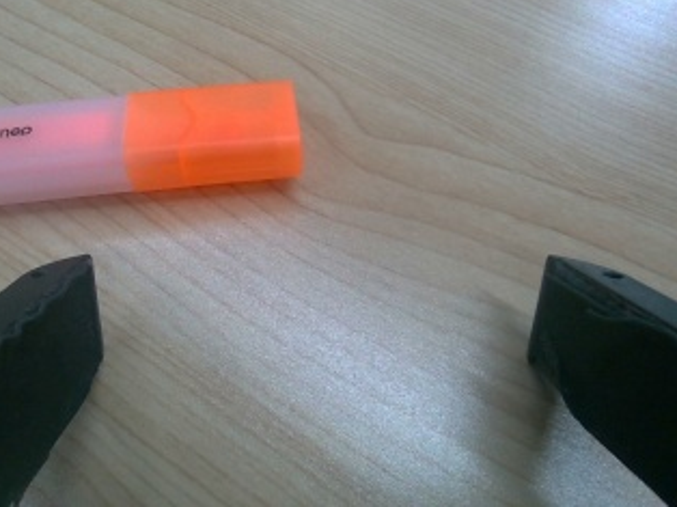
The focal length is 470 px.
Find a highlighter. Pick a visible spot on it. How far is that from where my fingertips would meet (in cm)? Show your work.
Where the fingertips would meet: at (310, 274), depth ~ 11.2 cm
Highlighter: at (164, 139), depth ~ 10.4 cm
Ahead = object depth - fingertip depth = 10.4 - 11.2 = -0.8 cm
Right of the fingertips ~ -3.3 cm
Down from the fingertips ~ -3.1 cm
Straight-line distance = sqrt(ahead**2 + right**2 + down**2) = sqrt((-0.8)**2 + (-3.3)**2 + (-3.1)**2) = 4.6 cm
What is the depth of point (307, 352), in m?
0.099
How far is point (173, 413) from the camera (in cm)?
9.3
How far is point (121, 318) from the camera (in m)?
0.102
